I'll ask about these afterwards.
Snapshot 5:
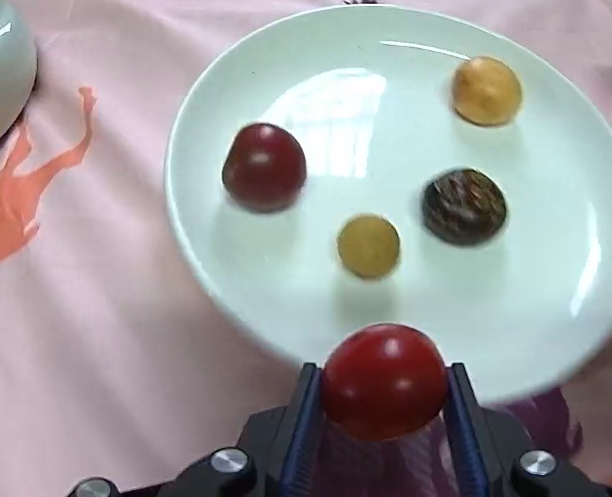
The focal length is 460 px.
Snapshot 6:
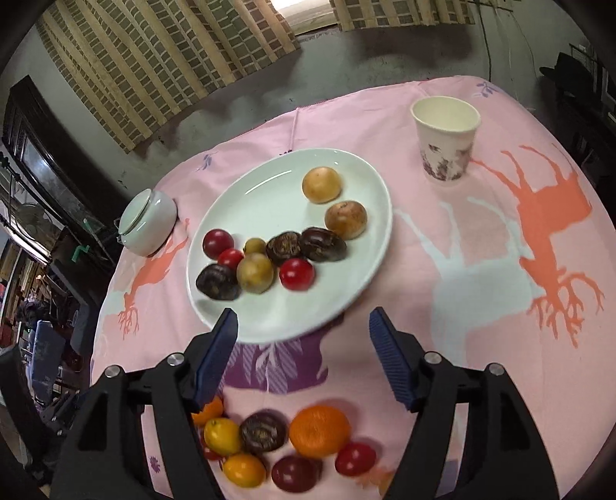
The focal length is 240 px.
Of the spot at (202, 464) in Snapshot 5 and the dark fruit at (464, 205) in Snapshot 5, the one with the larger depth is the dark fruit at (464, 205) in Snapshot 5.
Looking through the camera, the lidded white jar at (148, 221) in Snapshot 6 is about 0.359 metres away.
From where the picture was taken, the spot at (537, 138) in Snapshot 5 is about 0.259 metres away.
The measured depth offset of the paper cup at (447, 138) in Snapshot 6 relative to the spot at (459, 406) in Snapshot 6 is 0.042 metres.
